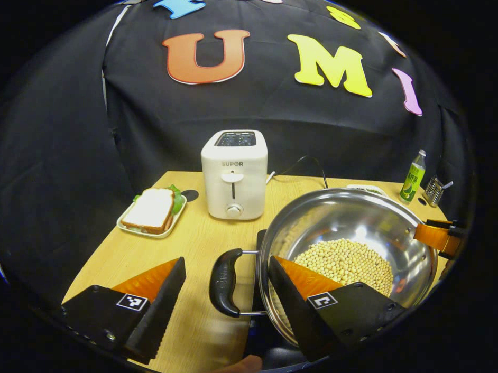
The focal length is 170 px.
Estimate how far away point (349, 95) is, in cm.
38.6
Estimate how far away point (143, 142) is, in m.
0.547
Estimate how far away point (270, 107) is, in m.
0.459
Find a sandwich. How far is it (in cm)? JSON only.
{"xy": [159, 203], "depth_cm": 34.1}
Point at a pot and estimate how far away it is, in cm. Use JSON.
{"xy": [333, 214], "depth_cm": 23.2}
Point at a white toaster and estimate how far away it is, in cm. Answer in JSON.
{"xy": [234, 153], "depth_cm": 26.6}
